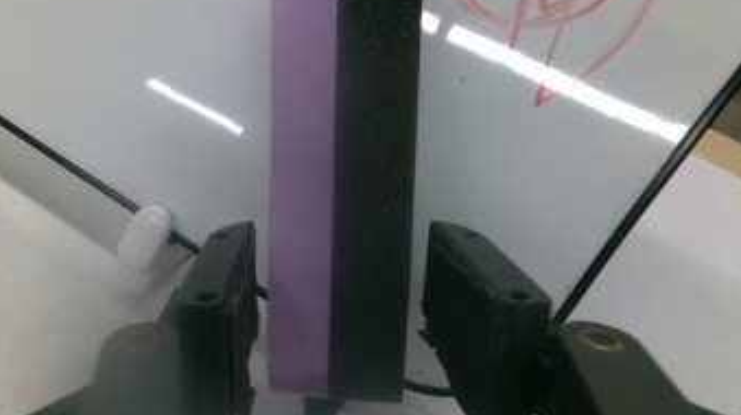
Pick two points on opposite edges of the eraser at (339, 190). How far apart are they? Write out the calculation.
Physical size ≈ 2.4 cm
Edge pixels: (269, 190), (411, 192)
Size in pixels = √((411 - 269)² + (192 - 190)²) = 142 px
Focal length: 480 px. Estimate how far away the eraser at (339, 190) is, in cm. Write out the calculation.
Distance from the camera = focal length · physical size / size in pixels = 480 · 2.4 / 142 = 8.1 cm
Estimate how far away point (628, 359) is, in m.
0.06
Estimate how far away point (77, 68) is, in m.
0.15
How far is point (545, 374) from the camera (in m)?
0.07
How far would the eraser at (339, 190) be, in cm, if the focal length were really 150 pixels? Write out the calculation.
Distance from the camera = focal length · physical size / size in pixels = 150 · 2.4 / 142 = 2.5 cm
